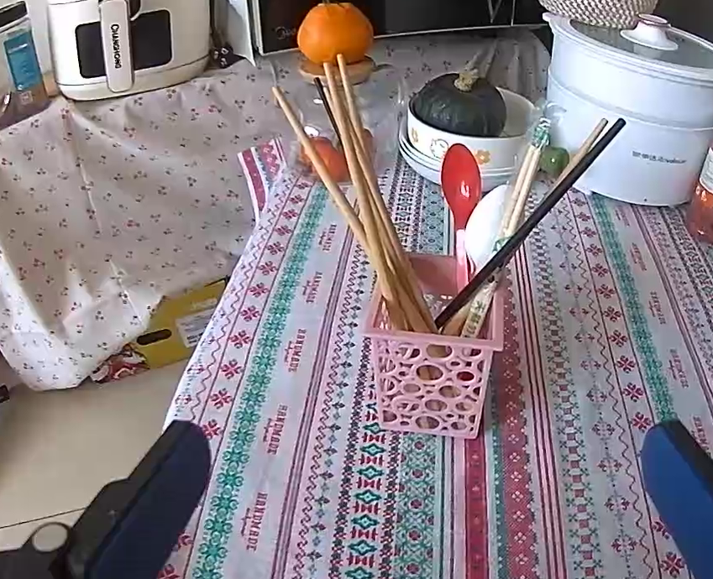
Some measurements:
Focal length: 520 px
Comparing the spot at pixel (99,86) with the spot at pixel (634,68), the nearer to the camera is the spot at pixel (634,68).
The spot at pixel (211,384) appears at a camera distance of 0.380 m.
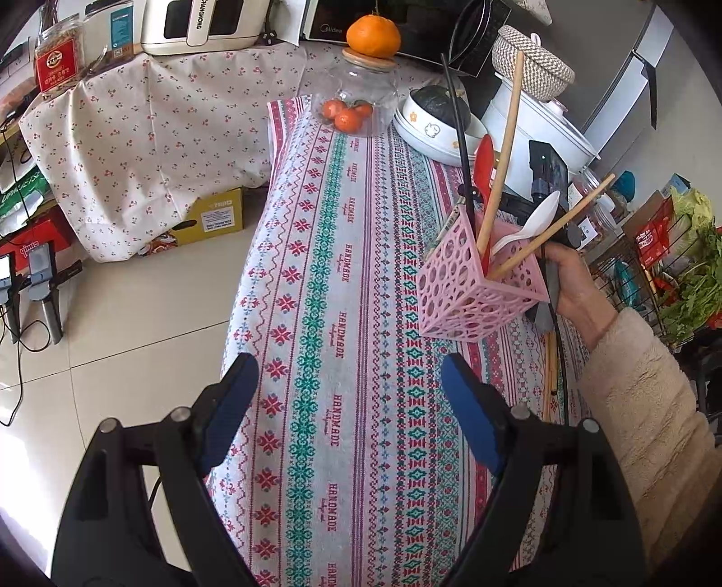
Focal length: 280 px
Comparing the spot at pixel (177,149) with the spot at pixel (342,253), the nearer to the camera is the spot at pixel (342,253).
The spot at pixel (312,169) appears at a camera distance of 0.316 m.
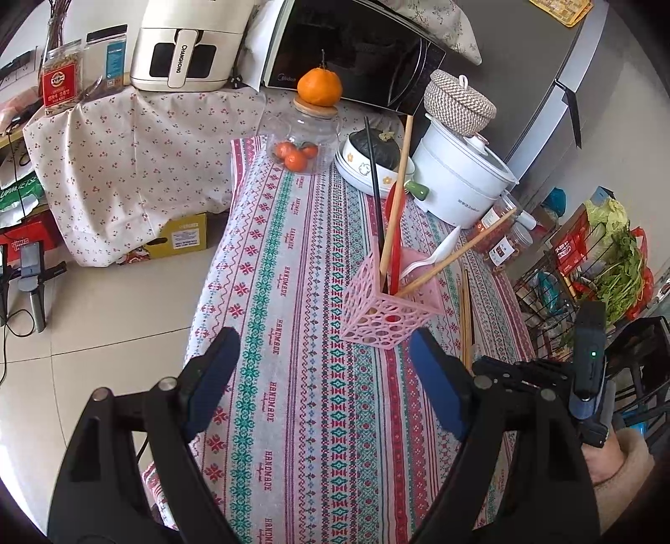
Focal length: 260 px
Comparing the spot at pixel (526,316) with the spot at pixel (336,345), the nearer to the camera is the spot at pixel (336,345).
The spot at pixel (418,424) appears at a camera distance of 0.239 m.
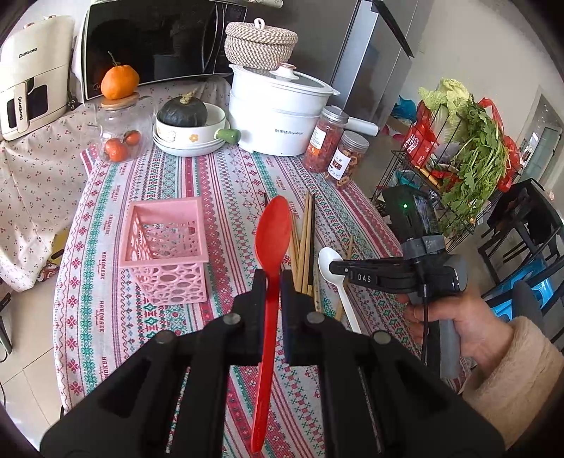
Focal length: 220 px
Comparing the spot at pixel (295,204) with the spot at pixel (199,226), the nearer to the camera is the spot at pixel (199,226).
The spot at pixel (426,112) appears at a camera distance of 0.371 m.
